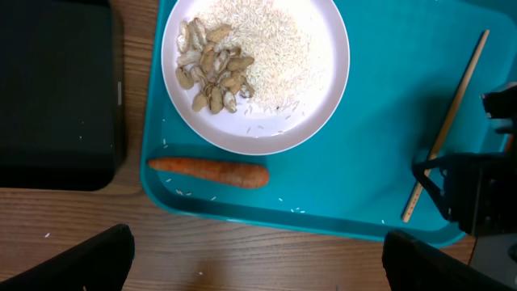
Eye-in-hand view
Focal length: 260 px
Q: What is the distance that the fingertips are from the teal tray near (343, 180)?
A: 244 mm
Q: Before grasping the orange carrot stick near (236, 174), should you move the gripper right?
A: no
Q: The orange carrot stick near (236, 174): how far in front of the fingers, along the direction the hand points?
A: 161 mm
Q: Is the white plate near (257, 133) inside 100 mm of the manipulator's finger tips?
A: no
